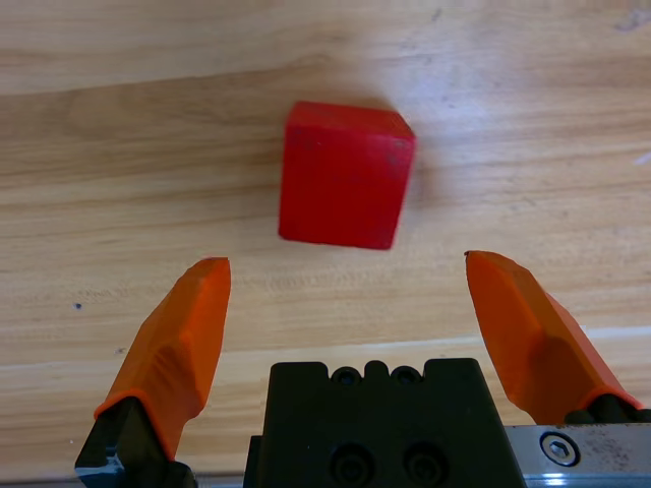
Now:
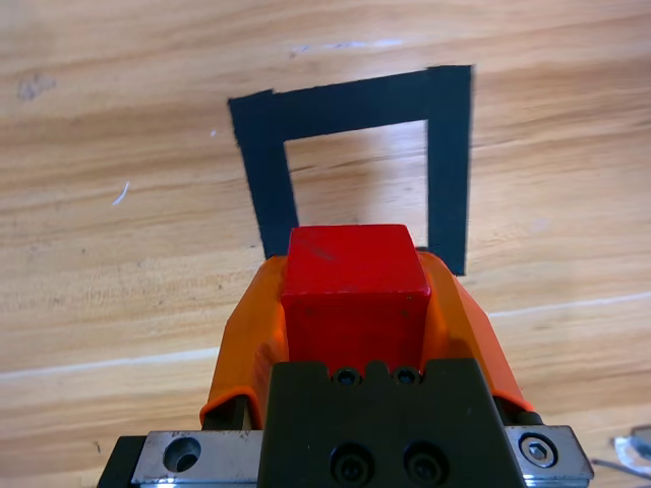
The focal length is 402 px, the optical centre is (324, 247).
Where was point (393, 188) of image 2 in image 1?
out of view
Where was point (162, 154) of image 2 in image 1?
out of view
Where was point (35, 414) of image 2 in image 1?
hidden
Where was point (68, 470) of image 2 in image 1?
hidden
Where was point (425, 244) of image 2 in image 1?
out of view
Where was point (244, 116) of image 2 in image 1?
out of view
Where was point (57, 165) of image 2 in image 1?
[603, 113]
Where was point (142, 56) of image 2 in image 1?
out of view
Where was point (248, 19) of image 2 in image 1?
out of view
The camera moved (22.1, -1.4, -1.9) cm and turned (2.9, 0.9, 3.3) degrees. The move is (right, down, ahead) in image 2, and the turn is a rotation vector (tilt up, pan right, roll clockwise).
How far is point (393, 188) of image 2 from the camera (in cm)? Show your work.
Match in image 1: out of view, so can't triangulate
Depth by eye ~ 18.7 cm
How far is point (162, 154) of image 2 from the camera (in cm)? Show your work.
Match in image 1: out of view, so can't triangulate
Depth by eye ~ 17.6 cm
